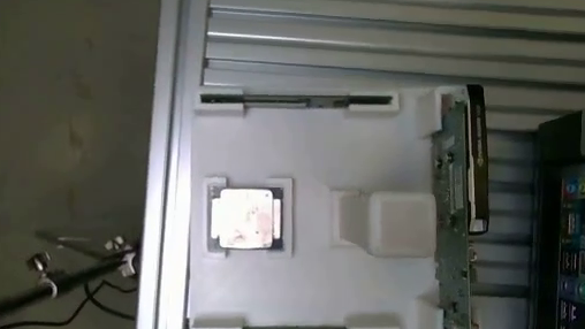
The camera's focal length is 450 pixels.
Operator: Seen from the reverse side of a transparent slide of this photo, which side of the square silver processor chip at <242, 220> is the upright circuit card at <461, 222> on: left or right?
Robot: left
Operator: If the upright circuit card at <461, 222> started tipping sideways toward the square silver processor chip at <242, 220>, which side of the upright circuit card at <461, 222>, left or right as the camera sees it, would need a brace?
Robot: left
